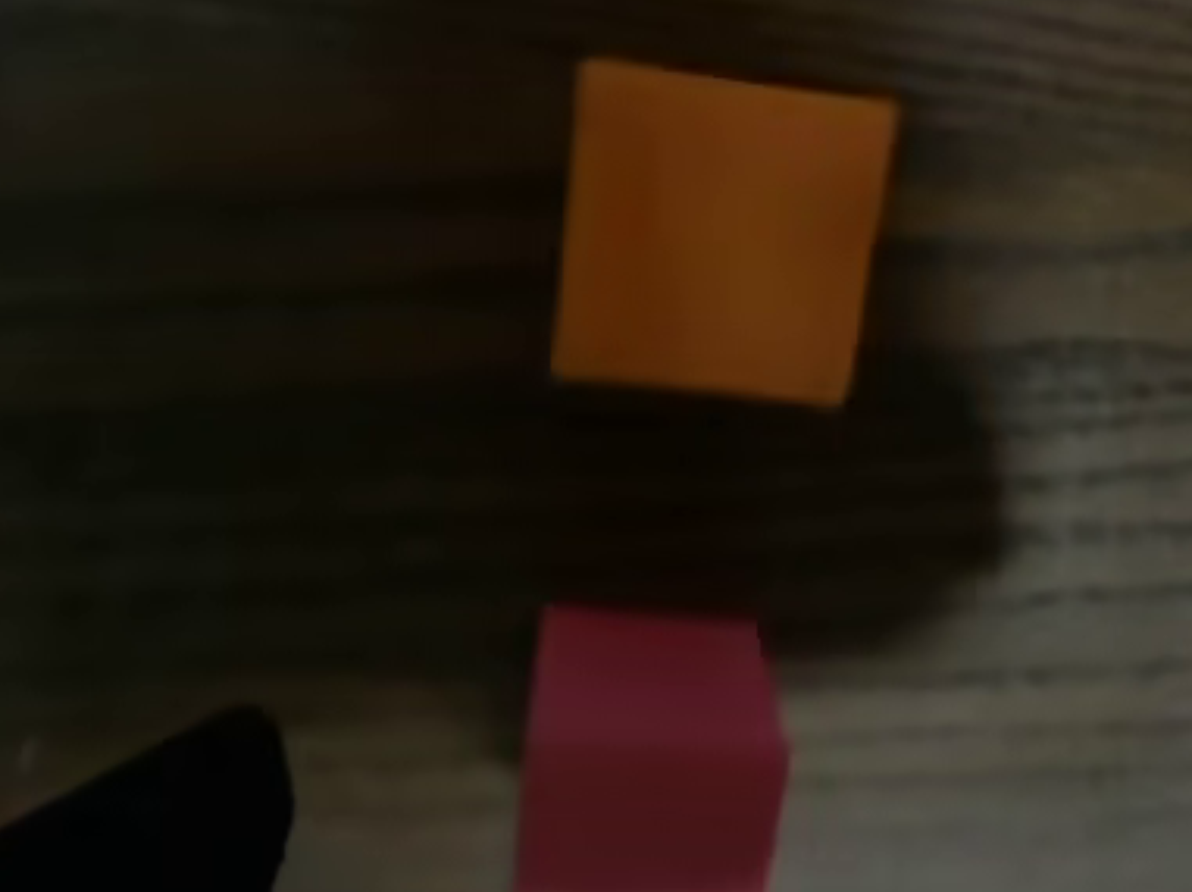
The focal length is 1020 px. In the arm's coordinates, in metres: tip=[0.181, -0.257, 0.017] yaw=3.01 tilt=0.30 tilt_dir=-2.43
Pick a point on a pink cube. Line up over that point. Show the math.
Pink cube: pixel (649, 774)
Going straight down, the gripper lands at: (744, 778)
Offset right in the image ≈ -0.009 m
Offset up in the image ≈ 0.002 m
Image right, in the arm's axes = (cos(yaw), sin(yaw)) = (cos(3.01), sin(3.01)) = (-0.991, 0.131)
Image up, in the arm's axes = (-sin(yaw), cos(yaw)) = (-0.131, -0.991)
Move = offset right × image right + offset up × image up = -0.009 × (-0.991, 0.131) + 0.002 × (-0.131, -0.991) = (0.009, -0.003) m
New position = tip + move = (0.181, -0.257) + (0.009, -0.003) = (0.190, -0.260) m
Length of the move = √(0.009² + (-0.003)²) = 0.009 m
Lined up before moving (within 0.02 m)? 0.009 < 0.02, so yes
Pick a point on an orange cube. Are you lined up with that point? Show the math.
Orange cube: pixel (714, 233)
Going straight down, the gripper lands at: (744, 778)
Offset right in the image ≈ -0.003 m
Offset up in the image ≈ 0.051 m
Image right, in the arm's axes = (cos(yaw), sin(yaw)) = (cos(3.01), sin(3.01)) = (-0.991, 0.131)
Image up, in the arm's axes = (-sin(yaw), cos(yaw)) = (-0.131, -0.991)
Move = offset right × image right + offset up × image up = -0.003 × (-0.991, 0.131) + 0.051 × (-0.131, -0.991) = (-0.004, -0.051) m
New position = tip + move = (0.181, -0.257) + (-0.004, -0.051) = (0.177, -0.308) m
Length of the move = √((-0.004)² + (-0.051)²) = 0.051 m
Lined up (within 0.02 m)? 0.051 ≥ 0.02, so no
